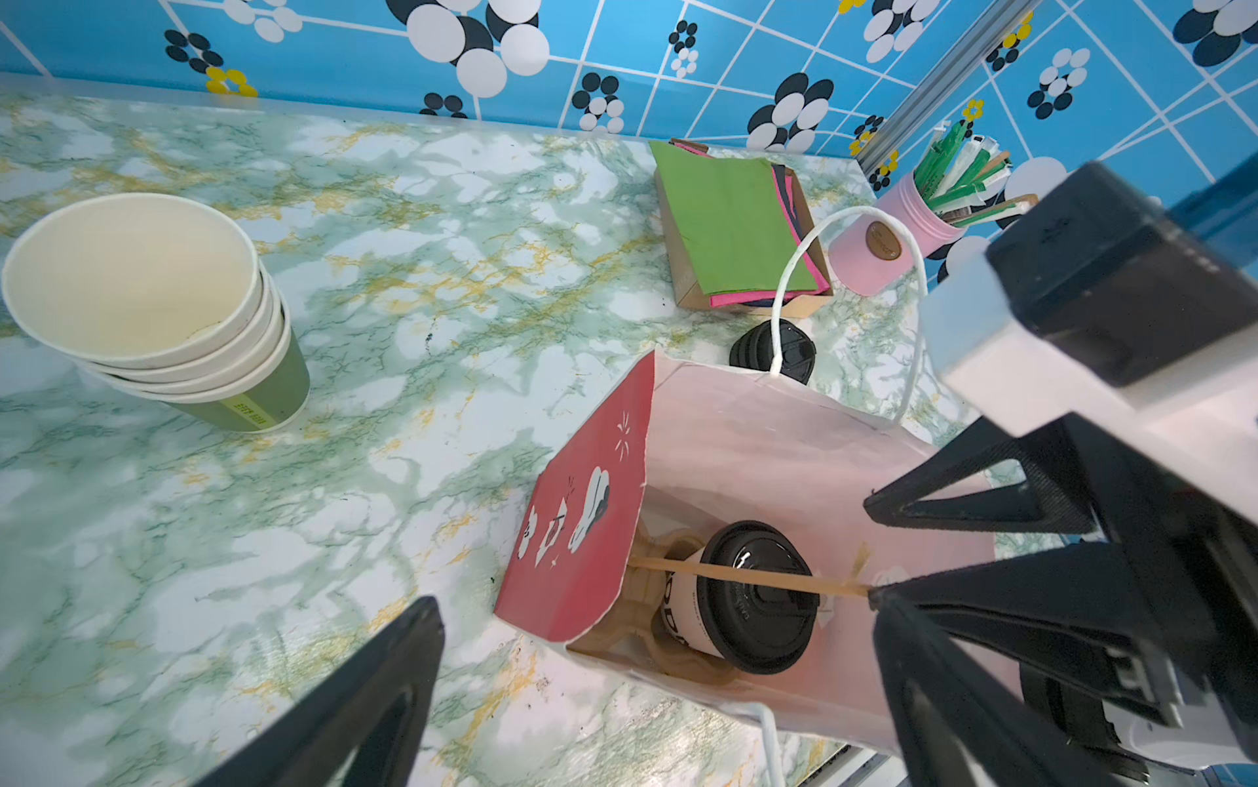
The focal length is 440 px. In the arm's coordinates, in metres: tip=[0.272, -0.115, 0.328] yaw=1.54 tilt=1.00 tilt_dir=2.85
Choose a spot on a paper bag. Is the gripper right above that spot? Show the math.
Paper bag: at (723, 441)
Spot straight below the gripper: (577, 617)
Error right in the picture ≈ 0.105 m
Error up in the picture ≈ 0.092 m
Picture right, in the arm's axes = (cos(yaw), sin(yaw)) = (cos(1.54), sin(1.54)) = (0.031, 1.000)
Picture up, in the arm's axes = (-sin(yaw), cos(yaw)) = (-1.000, 0.031)
Move = error right · picture right + error up · picture up = 0.105 · (0.031, 1.000) + 0.092 · (-1.000, 0.031) = (-0.089, 0.108) m
New position = tip + move = (0.272, -0.115) + (-0.089, 0.108) = (0.183, -0.007) m
Length of the move = √((-0.089)² + 0.108²) = 0.140 m
Lined up (within 0.02 m)? 0.140 ≥ 0.02, so no
